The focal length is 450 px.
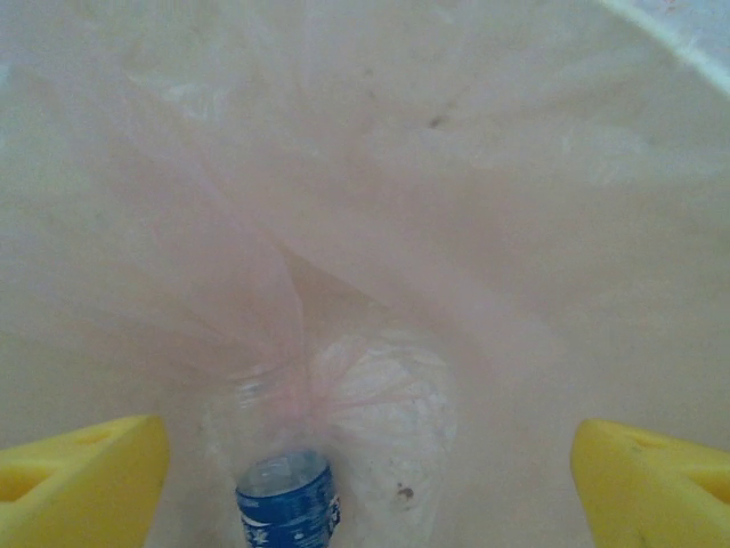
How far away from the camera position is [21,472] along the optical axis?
0.072 meters

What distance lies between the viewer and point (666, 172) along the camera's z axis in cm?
31.2

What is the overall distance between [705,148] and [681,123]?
0.080 ft

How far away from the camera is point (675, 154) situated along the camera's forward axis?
1.022 ft

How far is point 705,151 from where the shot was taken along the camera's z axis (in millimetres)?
310

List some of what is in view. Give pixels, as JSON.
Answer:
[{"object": "pinkish bag", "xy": [456, 170]}, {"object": "blue label", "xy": [284, 505]}]

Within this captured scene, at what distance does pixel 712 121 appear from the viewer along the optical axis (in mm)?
306

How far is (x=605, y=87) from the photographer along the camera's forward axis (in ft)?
1.054

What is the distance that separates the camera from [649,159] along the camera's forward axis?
1.030 ft

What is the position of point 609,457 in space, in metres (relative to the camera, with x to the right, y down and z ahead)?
(0.044, 0.034, 0.081)

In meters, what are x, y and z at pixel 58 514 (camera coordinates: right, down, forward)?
(-0.046, 0.036, 0.065)

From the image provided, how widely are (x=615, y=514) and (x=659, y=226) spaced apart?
28.1 cm

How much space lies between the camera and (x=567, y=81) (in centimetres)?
32.4
